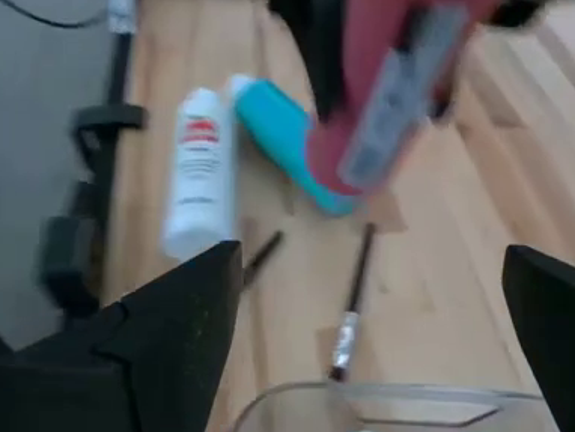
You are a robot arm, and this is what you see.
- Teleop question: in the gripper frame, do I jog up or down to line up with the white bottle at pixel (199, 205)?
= down
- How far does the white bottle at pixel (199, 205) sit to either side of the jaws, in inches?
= left: 3.9
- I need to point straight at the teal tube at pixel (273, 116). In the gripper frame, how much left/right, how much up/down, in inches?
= left: 2.3, down: 1.5
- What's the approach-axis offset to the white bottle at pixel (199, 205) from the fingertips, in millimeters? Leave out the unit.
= 213
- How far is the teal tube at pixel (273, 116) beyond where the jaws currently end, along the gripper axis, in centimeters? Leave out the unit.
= 31.1
